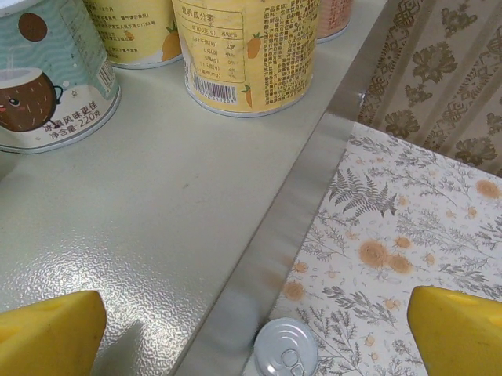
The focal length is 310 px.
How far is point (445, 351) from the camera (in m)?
0.078
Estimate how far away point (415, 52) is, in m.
0.512
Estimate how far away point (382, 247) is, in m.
0.491
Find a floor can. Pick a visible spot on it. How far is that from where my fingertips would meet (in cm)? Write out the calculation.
Where the fingertips would meet: pixel (257, 304), depth ≈ 9.3 cm
Floor can: pixel (286, 344), depth ≈ 36.0 cm
Forward = object depth - fingertip depth = 36.0 - 9.3 = 26.7 cm
Right of the fingertips ≈ 3.8 cm
Down from the fingertips ≈ 15.0 cm
Distance = sqrt(forward^2 + right^2 + down^2) = sqrt(26.7^2 + 3.8^2 + 15.0^2) = 30.9 cm
